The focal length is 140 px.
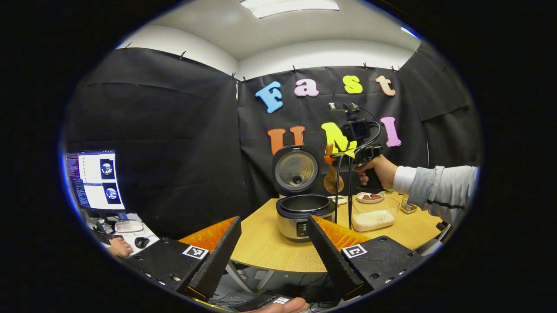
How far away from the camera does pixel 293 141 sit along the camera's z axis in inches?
44.09

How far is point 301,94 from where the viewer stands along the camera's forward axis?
1087 mm

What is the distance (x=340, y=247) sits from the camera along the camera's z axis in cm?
7.7

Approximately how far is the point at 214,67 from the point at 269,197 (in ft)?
6.59

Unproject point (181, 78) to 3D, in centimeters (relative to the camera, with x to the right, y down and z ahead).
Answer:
(-67.8, -64.3, 63.0)

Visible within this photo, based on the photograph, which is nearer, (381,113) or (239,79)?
(381,113)

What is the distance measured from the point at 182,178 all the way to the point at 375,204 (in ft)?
3.89

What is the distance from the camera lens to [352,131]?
0.958 ft

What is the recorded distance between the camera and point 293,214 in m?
0.44

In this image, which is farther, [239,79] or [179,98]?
[239,79]

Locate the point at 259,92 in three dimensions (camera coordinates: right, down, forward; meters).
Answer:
(-0.176, -0.717, 1.169)

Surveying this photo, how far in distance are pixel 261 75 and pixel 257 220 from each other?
56.53 inches

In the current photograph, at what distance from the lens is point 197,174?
820 millimetres

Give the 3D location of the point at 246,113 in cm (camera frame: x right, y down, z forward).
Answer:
(-28.9, -47.5, 118.5)

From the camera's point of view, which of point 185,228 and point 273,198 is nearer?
point 185,228

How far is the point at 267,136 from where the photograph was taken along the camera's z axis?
1.17 metres

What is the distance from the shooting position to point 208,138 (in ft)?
2.99

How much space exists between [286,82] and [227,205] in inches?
52.26

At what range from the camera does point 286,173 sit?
0.61 meters

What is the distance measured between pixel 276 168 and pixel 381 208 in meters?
0.62

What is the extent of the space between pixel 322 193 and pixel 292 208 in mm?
627

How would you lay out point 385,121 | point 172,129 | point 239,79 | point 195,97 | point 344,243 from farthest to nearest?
point 239,79
point 385,121
point 195,97
point 172,129
point 344,243

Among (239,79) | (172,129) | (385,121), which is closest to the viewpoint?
(172,129)
